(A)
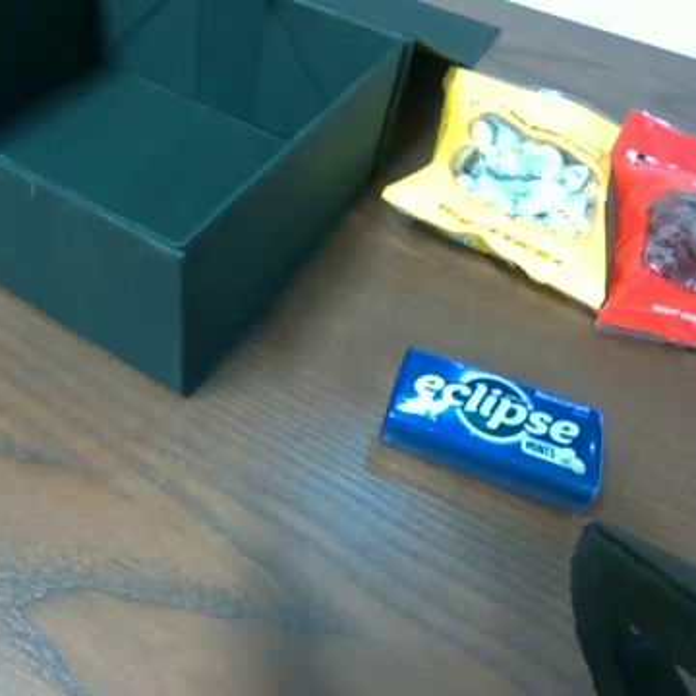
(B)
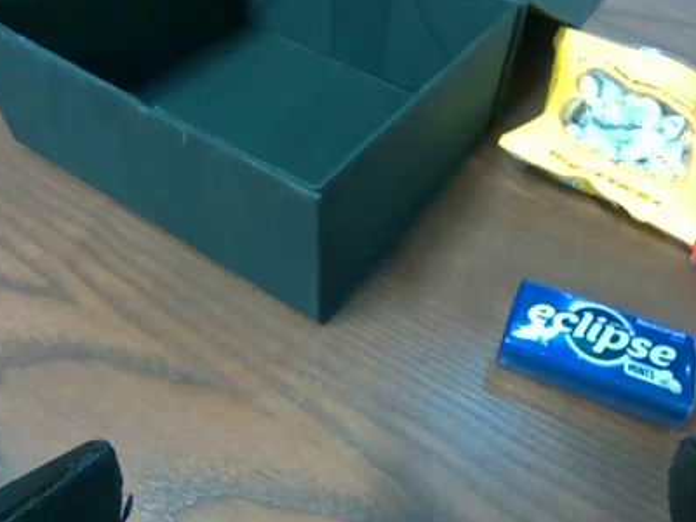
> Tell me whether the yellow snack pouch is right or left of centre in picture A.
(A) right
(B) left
A
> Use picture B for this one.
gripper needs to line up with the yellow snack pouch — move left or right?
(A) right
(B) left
A
